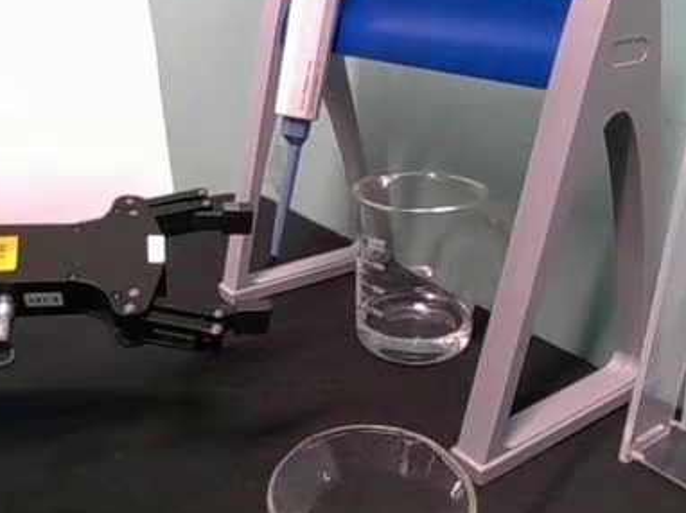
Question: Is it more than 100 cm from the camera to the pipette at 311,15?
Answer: No.

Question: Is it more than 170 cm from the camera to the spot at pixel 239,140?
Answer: No.

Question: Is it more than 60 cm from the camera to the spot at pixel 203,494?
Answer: No.

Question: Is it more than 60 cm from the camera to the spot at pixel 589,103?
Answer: No.

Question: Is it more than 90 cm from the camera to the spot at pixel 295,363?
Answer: No.

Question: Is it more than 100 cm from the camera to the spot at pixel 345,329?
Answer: No.

